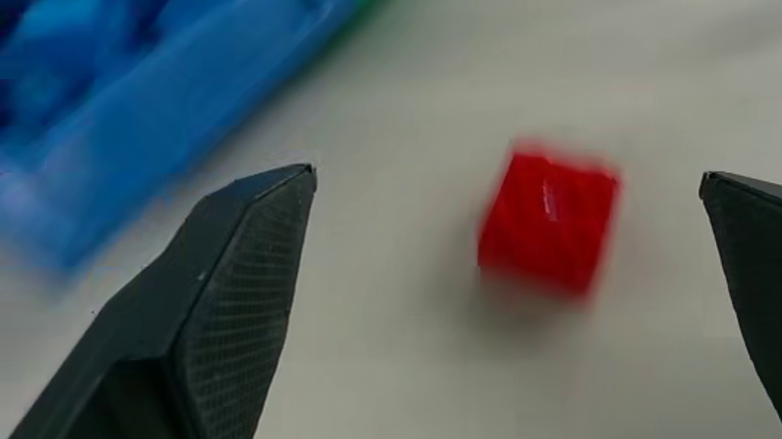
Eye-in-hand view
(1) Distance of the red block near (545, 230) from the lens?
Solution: About 14.4 cm.
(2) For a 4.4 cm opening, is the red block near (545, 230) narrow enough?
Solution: Yep.
